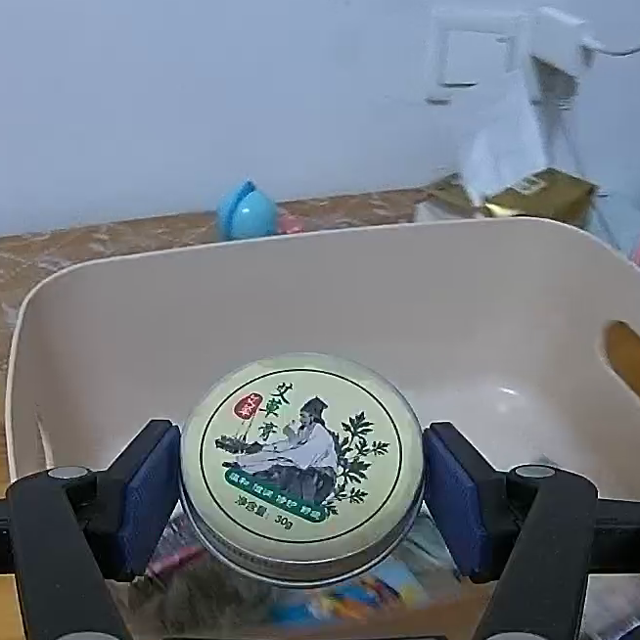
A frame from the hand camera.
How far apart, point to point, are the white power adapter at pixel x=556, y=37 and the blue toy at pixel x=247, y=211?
346 millimeters

